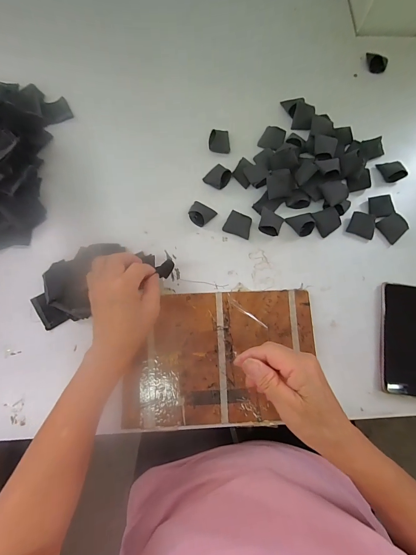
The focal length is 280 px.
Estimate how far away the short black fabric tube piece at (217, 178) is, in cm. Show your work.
Edges: (208, 172), (227, 183)
Actual size: about 3.7 cm
Apparent size = sqrt((227 - 208)^2 + (183 - 172)^2) = 22 px
Distance = focal length * actual size / apparent size = 280 * 3.7 / 22 = 47.1 cm
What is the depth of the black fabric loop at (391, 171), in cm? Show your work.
Edges: (378, 171), (407, 171)
Actual size: about 4.9 cm
Apparent size = 407 - 378 = 29 px
Distance = focal length * actual size / apparent size = 280 * 4.9 / 29 = 47.3 cm
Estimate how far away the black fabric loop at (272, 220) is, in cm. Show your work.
Edges: (274, 212), (265, 234)
Actual size: about 3.7 cm
Apparent size = sqrt((274 - 265)^2 + (234 - 212)^2) = 24 px
Distance = focal length * actual size / apparent size = 280 * 3.7 / 24 = 43.2 cm
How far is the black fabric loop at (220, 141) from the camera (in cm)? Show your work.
Edges: (219, 130), (219, 153)
Actual size: about 4.1 cm
Apparent size = 153 - 130 = 23 px
Distance = focal length * actual size / apparent size = 280 * 4.1 / 23 = 49.9 cm
